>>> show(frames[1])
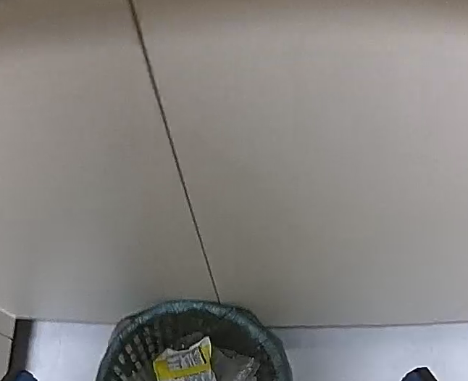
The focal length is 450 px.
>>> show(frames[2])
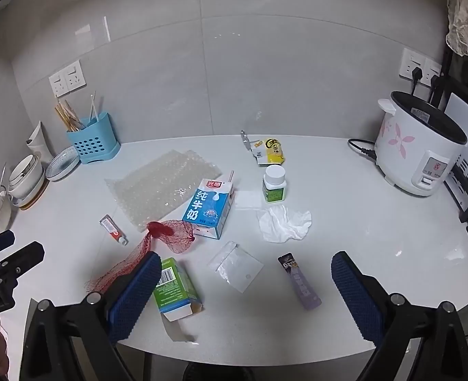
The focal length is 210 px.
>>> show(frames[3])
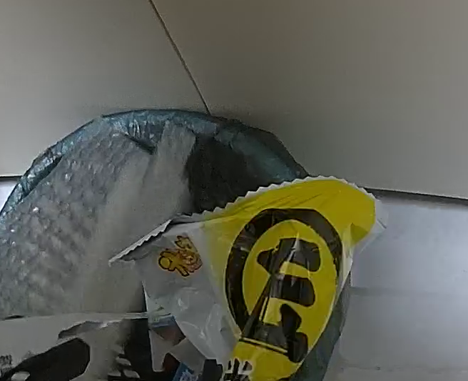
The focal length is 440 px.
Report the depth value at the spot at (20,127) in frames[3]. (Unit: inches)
14.5 in
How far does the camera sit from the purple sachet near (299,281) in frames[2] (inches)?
11.7 in
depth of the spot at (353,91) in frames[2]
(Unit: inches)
17.7 in
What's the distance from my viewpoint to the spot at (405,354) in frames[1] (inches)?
31.9 in
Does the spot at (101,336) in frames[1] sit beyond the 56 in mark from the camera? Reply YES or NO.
NO
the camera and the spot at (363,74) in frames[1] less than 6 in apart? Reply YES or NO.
NO
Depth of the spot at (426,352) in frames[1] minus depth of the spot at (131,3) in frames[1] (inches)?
23.2 in
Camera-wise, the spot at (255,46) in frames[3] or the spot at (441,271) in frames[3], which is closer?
The spot at (255,46) in frames[3]
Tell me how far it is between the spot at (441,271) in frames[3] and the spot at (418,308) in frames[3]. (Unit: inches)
2.1 in
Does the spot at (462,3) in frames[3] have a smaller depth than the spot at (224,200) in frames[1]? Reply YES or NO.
YES
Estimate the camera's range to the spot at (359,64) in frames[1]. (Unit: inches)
9.8 in
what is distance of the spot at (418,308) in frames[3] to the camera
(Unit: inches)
18.5 in
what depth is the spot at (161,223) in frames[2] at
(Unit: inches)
14.7 in
